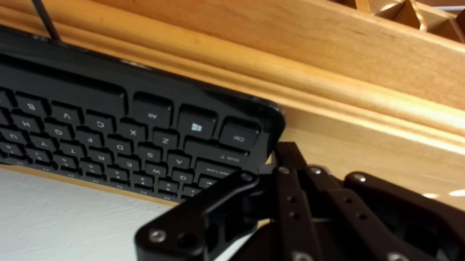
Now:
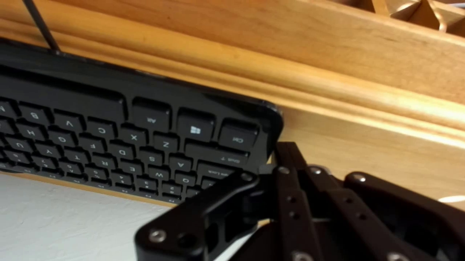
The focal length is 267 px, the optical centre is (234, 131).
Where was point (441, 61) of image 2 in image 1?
[409, 56]
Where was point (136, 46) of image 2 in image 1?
[94, 27]
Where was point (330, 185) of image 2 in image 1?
on the gripper
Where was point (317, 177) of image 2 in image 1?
on the gripper
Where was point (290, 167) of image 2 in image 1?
on the gripper
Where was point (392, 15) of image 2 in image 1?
[376, 14]
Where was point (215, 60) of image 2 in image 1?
[176, 45]
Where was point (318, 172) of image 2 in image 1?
on the gripper
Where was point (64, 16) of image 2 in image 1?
out of view
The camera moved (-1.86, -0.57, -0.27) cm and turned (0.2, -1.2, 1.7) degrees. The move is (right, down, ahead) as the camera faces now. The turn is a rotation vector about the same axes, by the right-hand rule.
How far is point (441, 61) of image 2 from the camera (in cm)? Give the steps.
Match in image 1: (409, 56)
Lens distortion: small
With the camera's turn undone = (409, 56) rotated by (-0.2, 1.2, -1.7) degrees = (415, 51)
Parallax in x = 415 - 441 = -26 px
Pixels from centre = 415 - 234 = 181 px
Depth = (focal length * move right - pixels from centre * move ahead) / parallax = (267 * (-1.86) - 181 * (-0.27)) / (-26) = (-496.62 - (-48.87)) / (-26) = -447.75 / (-26) = 17.2 cm
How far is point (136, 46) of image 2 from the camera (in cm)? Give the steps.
Match in image 1: (94, 27)
Lens distortion: small
With the camera's turn undone = (94, 27) rotated by (-0.2, 1.2, -1.7) degrees = (98, 33)
Parallax in x = 98 - 136 = -38 px
Pixels from centre = 98 - 234 = -136 px
Depth = (focal length * move right - pixels from centre * move ahead) / parallax = (267 * (-1.86) - (-136) * (-0.27)) / (-38) = (-496.62 - 36.72) / (-38) = -533.34 / (-38) = 14.0 cm
